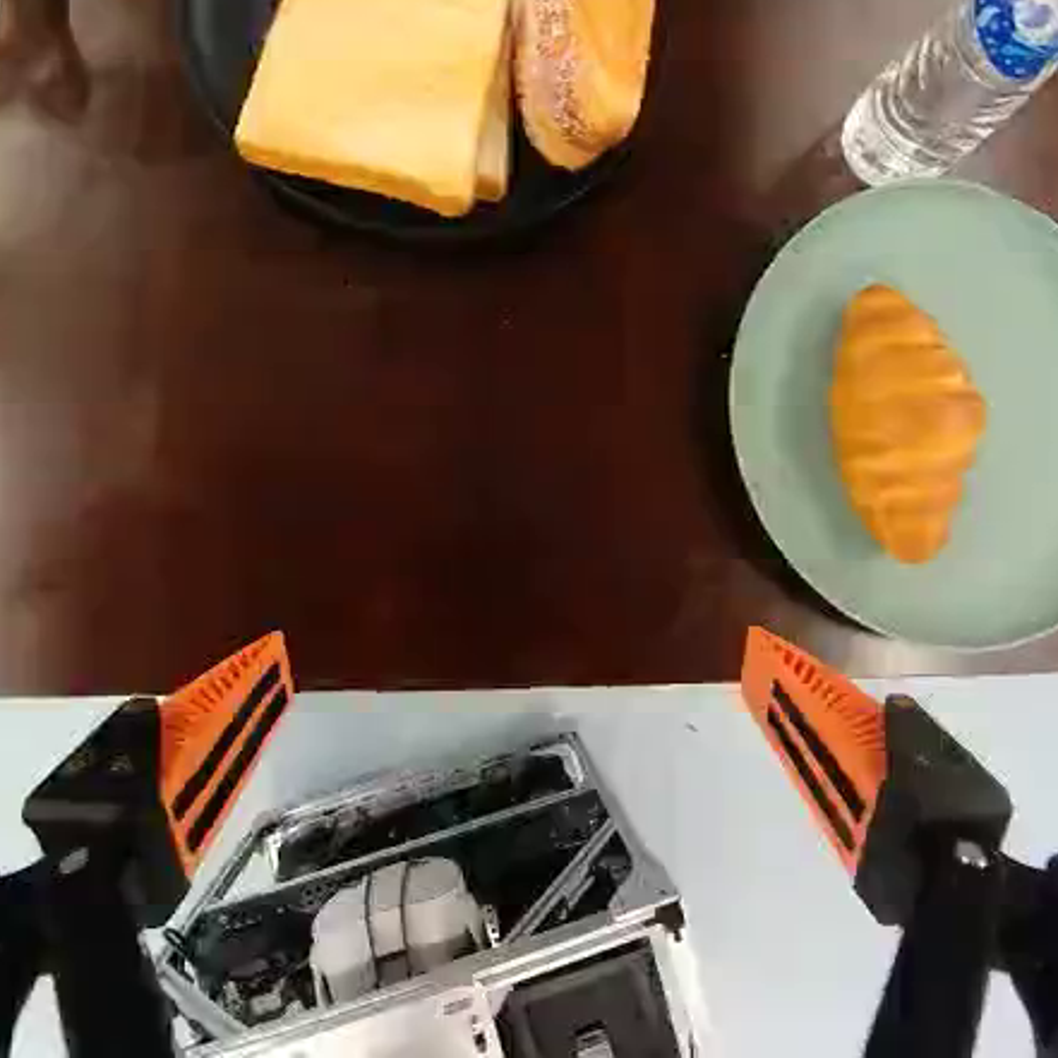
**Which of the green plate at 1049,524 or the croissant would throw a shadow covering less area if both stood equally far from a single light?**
the croissant

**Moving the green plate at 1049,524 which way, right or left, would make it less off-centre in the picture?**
left

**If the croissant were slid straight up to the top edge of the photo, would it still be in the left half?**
no

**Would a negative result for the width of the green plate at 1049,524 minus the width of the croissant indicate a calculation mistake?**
yes

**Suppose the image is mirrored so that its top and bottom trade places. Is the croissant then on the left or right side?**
right

